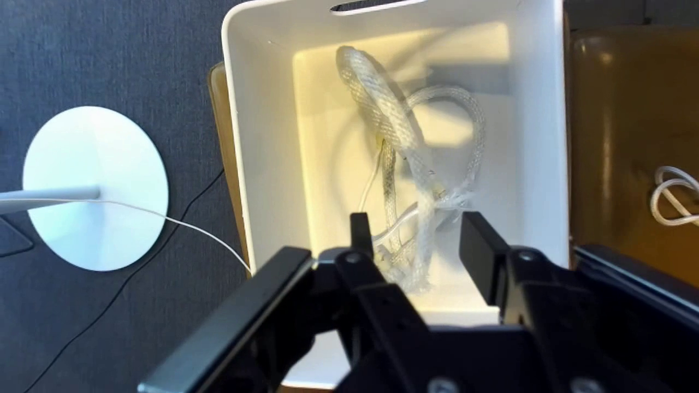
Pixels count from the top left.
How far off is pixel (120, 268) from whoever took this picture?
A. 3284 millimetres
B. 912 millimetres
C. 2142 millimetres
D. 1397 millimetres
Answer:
D.
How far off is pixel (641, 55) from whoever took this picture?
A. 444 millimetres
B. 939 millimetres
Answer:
A.
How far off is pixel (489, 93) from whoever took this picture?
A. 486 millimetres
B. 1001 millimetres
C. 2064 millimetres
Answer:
A.
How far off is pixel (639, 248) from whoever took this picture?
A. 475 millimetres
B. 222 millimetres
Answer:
A.
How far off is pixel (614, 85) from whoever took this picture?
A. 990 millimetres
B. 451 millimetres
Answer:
B.
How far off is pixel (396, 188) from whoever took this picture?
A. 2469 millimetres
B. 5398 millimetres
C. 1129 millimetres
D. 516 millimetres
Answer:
D.
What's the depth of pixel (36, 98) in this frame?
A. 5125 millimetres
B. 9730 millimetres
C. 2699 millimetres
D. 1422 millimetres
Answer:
D.
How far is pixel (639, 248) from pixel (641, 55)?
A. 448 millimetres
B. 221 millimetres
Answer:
B.
